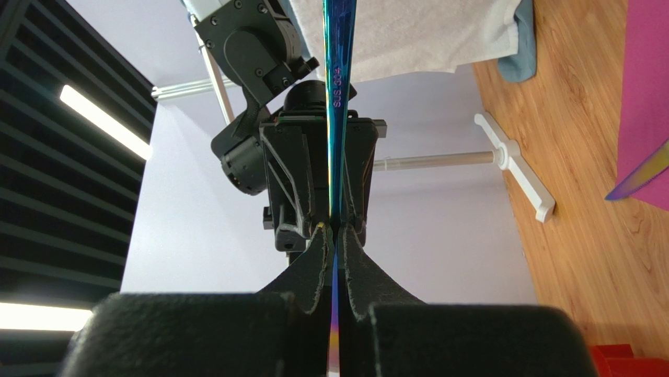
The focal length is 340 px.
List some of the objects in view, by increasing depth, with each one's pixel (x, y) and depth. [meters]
1. iridescent metal knife: [653, 158]; 0.322 m
2. purple sheet: [644, 124]; 0.330 m
3. blue-gray cloth: [521, 66]; 0.576 m
4. white towel: [392, 37]; 0.597 m
5. white metal rack: [506, 153]; 0.649 m
6. ceiling light: [64, 324]; 2.425 m
7. ceiling light: [69, 95]; 2.609 m

